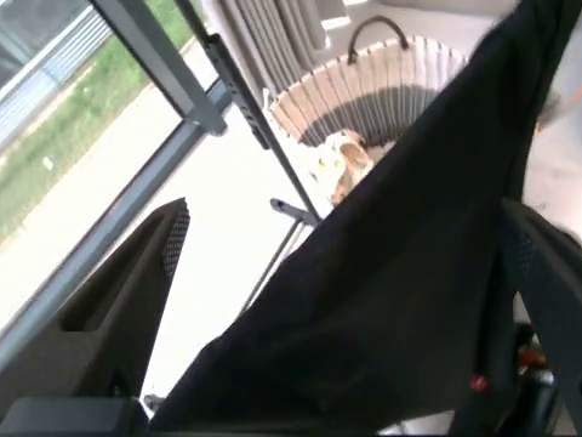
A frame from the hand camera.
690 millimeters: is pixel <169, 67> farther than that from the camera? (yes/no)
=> Yes
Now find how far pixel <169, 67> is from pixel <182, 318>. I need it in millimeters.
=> Approximately 807 millimeters.
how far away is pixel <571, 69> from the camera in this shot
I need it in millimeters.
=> That's 1319 millimeters.
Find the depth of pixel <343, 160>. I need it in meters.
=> I'd estimate 0.75 meters.
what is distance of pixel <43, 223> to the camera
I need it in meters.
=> Around 1.29 meters.
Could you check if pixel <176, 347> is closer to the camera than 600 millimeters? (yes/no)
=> No
